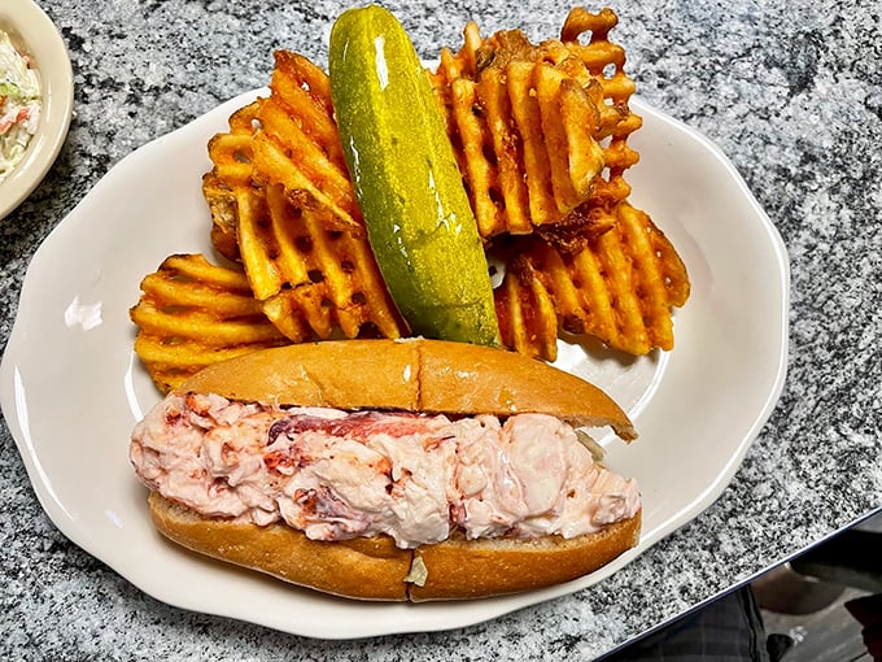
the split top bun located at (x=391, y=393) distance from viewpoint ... 47 cm.
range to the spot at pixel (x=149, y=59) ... 59 cm.
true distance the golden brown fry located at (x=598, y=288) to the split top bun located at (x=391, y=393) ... 9 cm.
